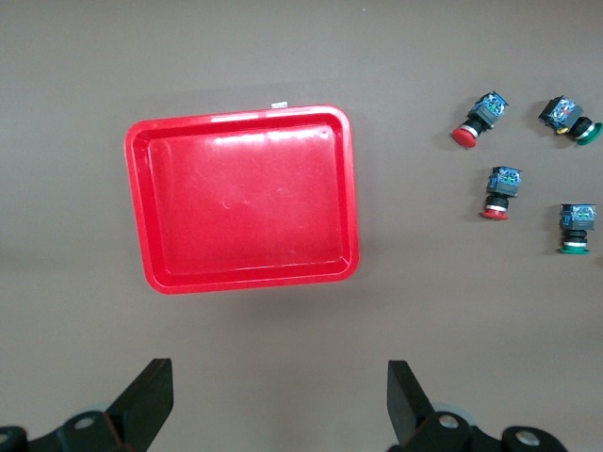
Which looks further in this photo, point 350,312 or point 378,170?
point 350,312

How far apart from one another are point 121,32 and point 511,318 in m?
0.761

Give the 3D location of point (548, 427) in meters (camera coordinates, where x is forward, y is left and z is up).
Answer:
(0.643, -0.434, -0.350)

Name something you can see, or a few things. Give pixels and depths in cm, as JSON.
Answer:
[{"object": "red buttons", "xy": [479, 120], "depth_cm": 53.3}, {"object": "red tray", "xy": [240, 114], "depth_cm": 53.0}]

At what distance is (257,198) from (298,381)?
0.323 metres

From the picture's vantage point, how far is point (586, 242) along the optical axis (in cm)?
56.2

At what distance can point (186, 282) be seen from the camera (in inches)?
22.93

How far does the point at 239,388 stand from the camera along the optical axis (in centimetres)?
63.1

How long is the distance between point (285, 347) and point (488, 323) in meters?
0.345

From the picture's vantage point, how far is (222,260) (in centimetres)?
59.1

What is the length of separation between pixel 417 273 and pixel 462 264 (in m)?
0.074

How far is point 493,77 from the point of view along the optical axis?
1.782 feet

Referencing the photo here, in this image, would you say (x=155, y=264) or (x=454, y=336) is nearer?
(x=155, y=264)

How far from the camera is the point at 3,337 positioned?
2.018 feet

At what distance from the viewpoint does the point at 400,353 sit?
619mm

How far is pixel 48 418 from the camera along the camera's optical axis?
2.107ft

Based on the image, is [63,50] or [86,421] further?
[63,50]

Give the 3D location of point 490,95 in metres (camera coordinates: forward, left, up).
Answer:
(0.523, -0.268, 0.194)
